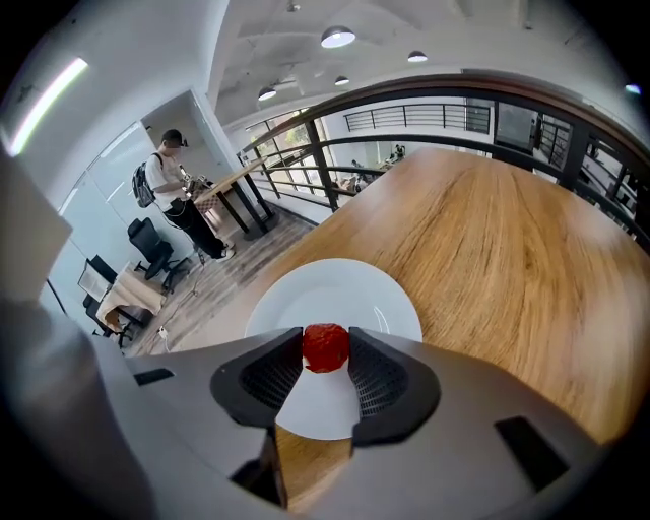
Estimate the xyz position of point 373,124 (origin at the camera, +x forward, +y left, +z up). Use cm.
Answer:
(403.9, -161.0, 445.1)

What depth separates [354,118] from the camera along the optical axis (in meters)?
4.370

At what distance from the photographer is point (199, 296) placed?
4.097 ft

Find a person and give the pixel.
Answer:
(174,193)

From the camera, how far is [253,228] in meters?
1.812

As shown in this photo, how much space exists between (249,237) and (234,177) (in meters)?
0.735

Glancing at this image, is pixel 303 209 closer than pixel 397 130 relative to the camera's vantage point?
Yes

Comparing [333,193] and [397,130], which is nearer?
[333,193]

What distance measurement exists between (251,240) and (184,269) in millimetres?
1131

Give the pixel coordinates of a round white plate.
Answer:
(334,286)

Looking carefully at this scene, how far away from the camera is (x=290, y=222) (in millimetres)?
1617

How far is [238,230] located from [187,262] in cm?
90.0

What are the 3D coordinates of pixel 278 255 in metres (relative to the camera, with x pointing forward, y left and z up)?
(1.303, 0.400, 0.023)

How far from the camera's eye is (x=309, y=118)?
68.5cm

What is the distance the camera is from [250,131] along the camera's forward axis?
3.468m

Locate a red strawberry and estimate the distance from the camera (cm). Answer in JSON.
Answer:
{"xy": [326, 347], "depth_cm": 8.8}

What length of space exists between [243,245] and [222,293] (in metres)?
0.615

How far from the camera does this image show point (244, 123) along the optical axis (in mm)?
3182

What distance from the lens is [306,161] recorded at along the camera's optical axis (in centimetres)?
497.2
